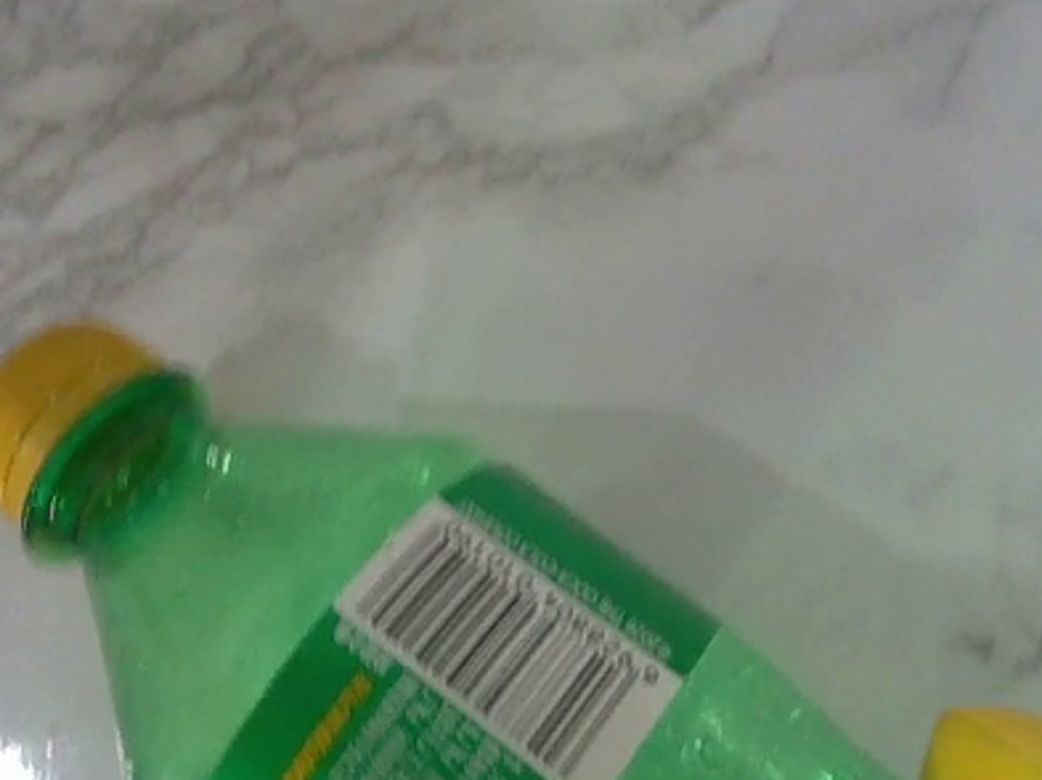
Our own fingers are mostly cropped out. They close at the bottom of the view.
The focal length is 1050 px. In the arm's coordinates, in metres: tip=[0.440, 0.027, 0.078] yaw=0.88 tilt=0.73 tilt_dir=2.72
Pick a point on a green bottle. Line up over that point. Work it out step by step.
Green bottle: at (441, 744)
Where the gripper would land: (418, 755)
Offset right in the picture ≈ 0.002 m
Offset up in the picture ≈ 0.001 m
Picture right, in the arm's axes = (cos(yaw), sin(yaw)) = (cos(0.88), sin(0.88)) = (0.637, 0.771)
Picture up, in the arm's axes = (-sin(yaw), cos(yaw)) = (-0.771, 0.637)
Move = offset right * picture right + offset up * picture up = 0.002 * (0.637, 0.771) + 0.001 * (-0.771, 0.637) = (0.001, 0.002) m
Target = tip + move = (0.440, 0.027) + (0.001, 0.002) = (0.441, 0.029) m
Length of the move = sqrt(0.001^2 + 0.002^2) = 0.002 m
Lined up to begin with (within 0.02 m)? 0.002 < 0.02, so yes
